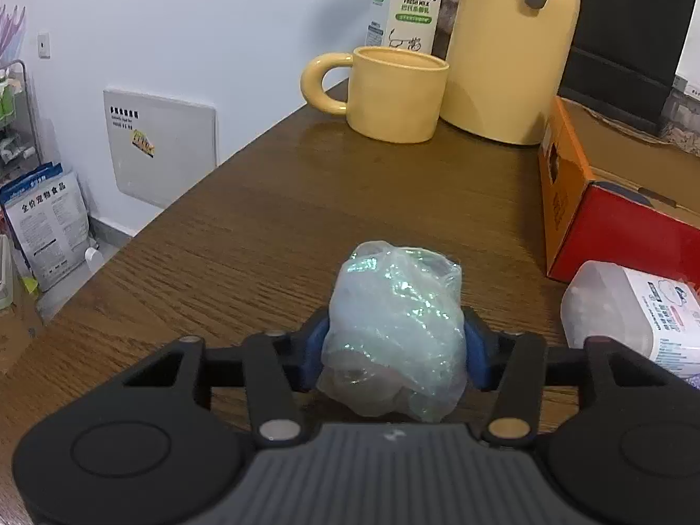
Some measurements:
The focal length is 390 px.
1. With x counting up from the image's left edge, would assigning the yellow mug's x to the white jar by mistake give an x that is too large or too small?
Too small
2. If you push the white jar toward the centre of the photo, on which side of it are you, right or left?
Right
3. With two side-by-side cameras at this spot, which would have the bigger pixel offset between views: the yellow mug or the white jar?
The white jar
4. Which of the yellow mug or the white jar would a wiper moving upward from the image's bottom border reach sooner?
The white jar
